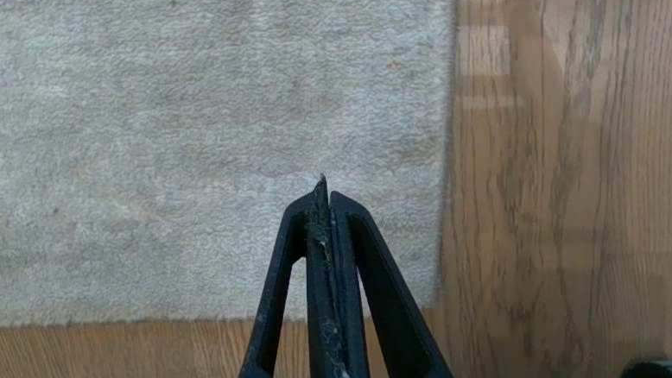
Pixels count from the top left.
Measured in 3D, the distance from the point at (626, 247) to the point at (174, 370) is 44cm.
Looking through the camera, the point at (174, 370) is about 53cm away.
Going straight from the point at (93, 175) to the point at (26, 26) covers 13cm.
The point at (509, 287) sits 53cm from the camera.
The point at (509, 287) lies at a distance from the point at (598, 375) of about 13cm.
